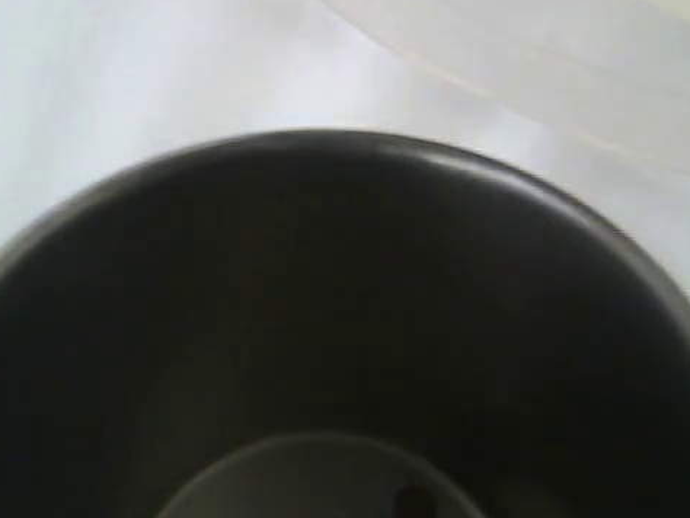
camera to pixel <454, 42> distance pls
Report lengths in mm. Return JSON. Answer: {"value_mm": 469}
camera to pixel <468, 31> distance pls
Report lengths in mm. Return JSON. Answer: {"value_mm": 469}
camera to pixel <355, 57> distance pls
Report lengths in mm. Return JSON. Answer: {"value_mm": 470}
